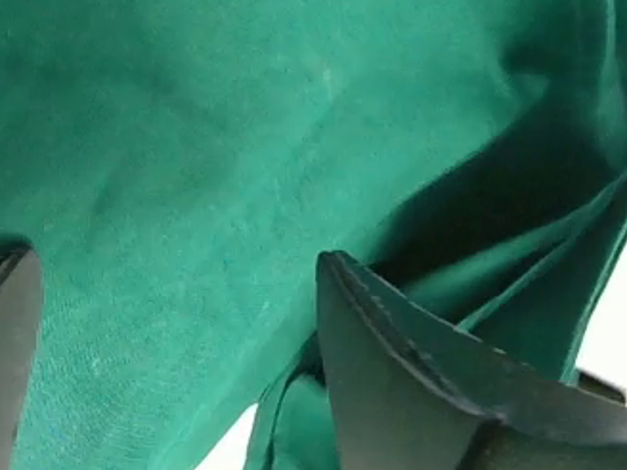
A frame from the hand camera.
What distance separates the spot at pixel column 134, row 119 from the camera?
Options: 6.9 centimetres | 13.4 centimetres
13.4 centimetres
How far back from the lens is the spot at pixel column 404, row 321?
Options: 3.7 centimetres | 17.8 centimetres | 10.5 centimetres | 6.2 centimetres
10.5 centimetres
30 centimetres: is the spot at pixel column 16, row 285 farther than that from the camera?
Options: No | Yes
No
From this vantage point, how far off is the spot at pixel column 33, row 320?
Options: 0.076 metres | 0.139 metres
0.139 metres
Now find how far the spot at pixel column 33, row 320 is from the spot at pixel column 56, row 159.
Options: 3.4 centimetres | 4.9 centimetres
3.4 centimetres
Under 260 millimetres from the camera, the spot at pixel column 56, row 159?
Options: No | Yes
Yes
